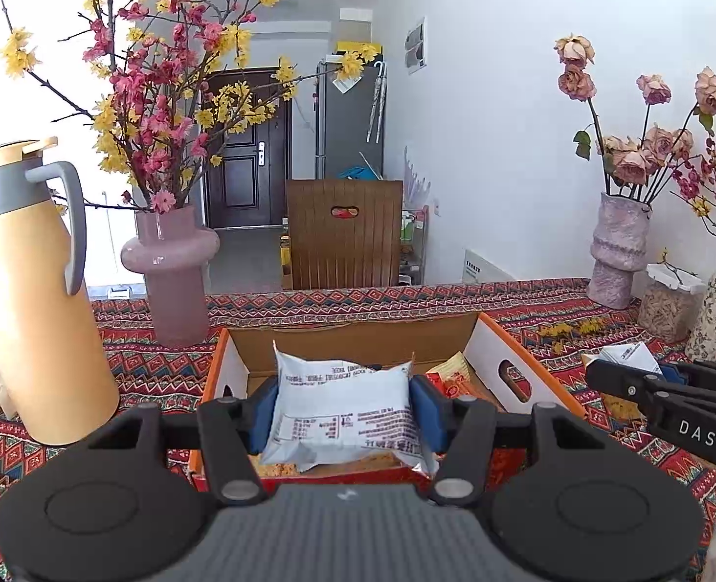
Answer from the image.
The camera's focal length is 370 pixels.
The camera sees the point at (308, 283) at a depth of 1.3 m.
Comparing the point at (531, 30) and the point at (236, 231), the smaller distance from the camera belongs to the point at (531, 30).
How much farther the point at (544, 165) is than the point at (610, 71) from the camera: 0.4 m.
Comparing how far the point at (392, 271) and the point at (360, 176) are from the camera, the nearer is the point at (392, 271).
